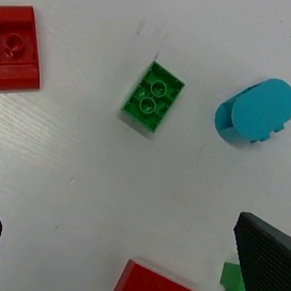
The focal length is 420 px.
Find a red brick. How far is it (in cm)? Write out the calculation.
Location: (14, 62)
Endpoints: (11, 5), (19, 90)
Apparent size = √((19 − 11)² + (90 − 5)²) = 85 px
True size ≈ 6.0 cm
Distance = focal length × true size ÷ apparent size = 420 × 6.0 ÷ 85 = 29.6 cm
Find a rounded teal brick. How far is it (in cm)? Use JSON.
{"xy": [253, 112], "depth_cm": 33.2}
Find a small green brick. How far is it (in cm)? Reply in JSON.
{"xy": [230, 278], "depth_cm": 34.5}
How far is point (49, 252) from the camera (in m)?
0.322
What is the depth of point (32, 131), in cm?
32.0
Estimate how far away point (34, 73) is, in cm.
30.5
